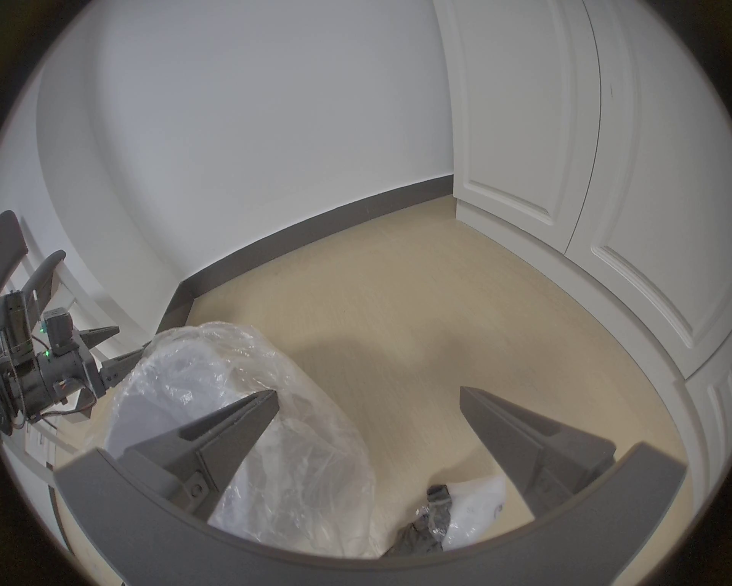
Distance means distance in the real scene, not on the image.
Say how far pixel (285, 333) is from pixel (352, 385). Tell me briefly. Somewhere around 21 centimetres.
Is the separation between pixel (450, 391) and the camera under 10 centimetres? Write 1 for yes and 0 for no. 0
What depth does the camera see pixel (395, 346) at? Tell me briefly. Its depth is about 37 centimetres.
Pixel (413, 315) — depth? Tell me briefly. I'd estimate 41 centimetres.
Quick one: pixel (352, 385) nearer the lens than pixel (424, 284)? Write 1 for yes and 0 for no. 1
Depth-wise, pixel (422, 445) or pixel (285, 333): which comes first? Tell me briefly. Pixel (422, 445) is the nearer one.
